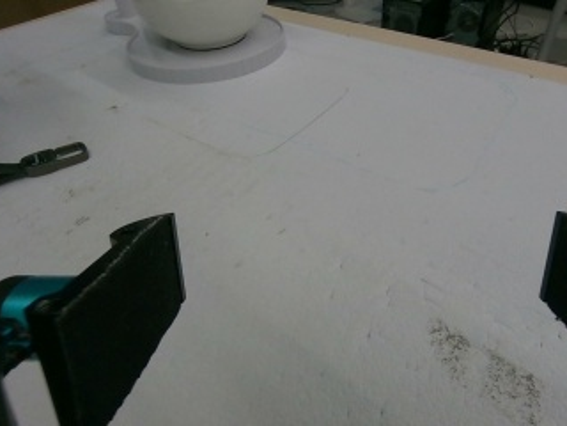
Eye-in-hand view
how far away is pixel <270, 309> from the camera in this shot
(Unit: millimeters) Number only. 193
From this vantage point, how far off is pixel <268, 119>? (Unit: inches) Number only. 12.6
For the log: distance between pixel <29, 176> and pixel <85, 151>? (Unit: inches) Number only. 1.6
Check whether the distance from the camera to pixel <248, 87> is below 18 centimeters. No.
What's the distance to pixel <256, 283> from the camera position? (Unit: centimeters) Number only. 20.5
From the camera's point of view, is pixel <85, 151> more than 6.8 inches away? Yes.
